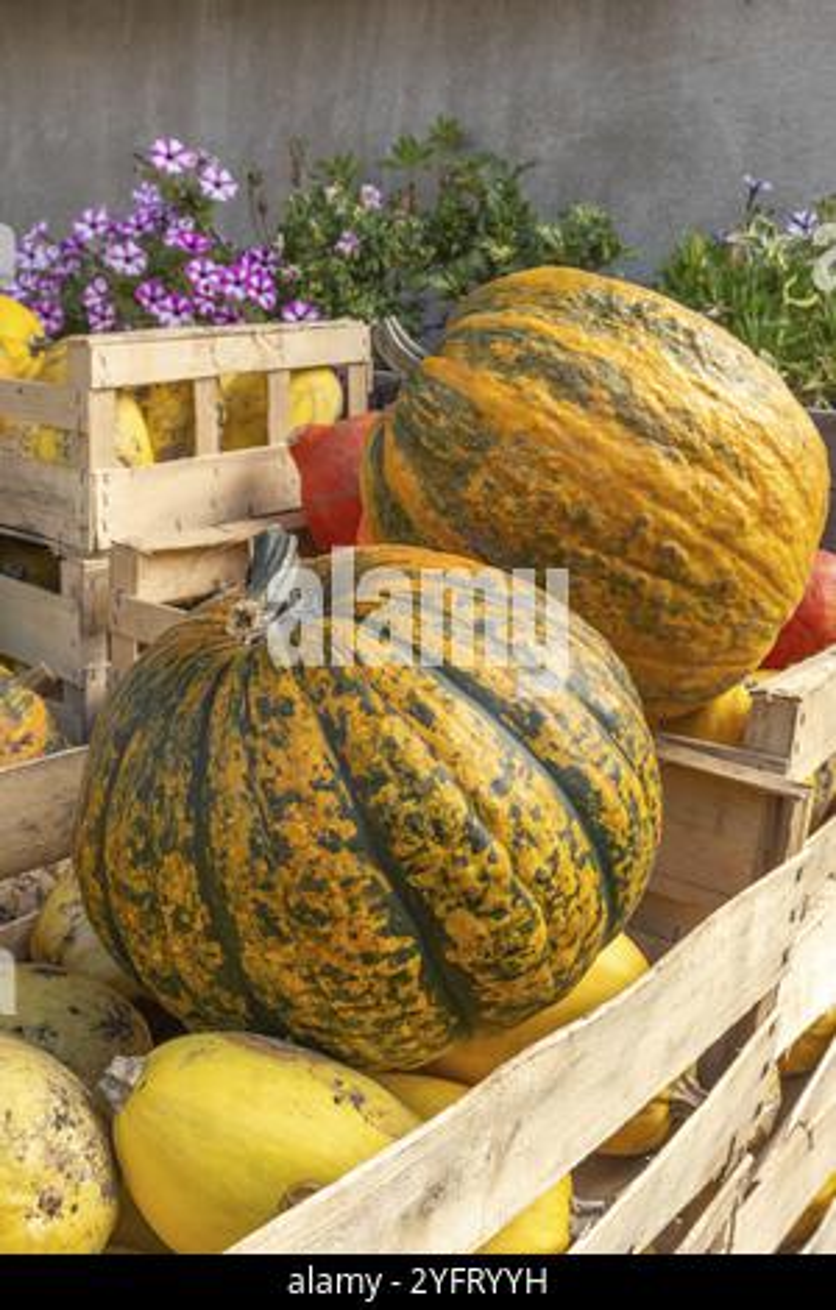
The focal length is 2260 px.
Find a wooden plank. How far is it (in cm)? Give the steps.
Location: (224, 352)
Edge pixels: (90, 360), (369, 341)
Apparent size = √((369 − 90)² + (360 − 341)²) = 280 px
True size ≈ 28.5 cm
Distance = focal length × true size / apparent size = 2260 × 28.5 / 280 = 230.0 cm
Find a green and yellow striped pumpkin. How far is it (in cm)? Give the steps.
Location: (366, 823)
Edge pixels: (82, 834), (656, 818)
Apparent size = √((656 − 82)² + (834 − 818)²) = 574 px
True size ≈ 35.9 cm
Distance = focal length × true size / apparent size = 2260 × 35.9 / 574 = 141.3 cm
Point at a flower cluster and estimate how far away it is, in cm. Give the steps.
Location: (154, 257)
Edge pixels: (15, 274), (277, 246)
Apparent size = √((277 − 15)² + (274 − 246)²) = 263 px
True size ≈ 35.8 cm
Distance = focal length × true size / apparent size = 2260 × 35.8 / 263 = 307.6 cm
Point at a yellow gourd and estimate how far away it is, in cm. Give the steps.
Location: (241, 1133)
Edge pixels: (121, 1158), (399, 1102)
Apparent size = √((399 − 121)² + (1158 − 1102)²) = 284 px
True size ≈ 16.9 cm
Distance = focal length × true size / apparent size = 2260 × 16.9 / 284 = 134.5 cm
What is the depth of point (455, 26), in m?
3.865
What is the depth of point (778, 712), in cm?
163.2
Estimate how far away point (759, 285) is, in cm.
304.3
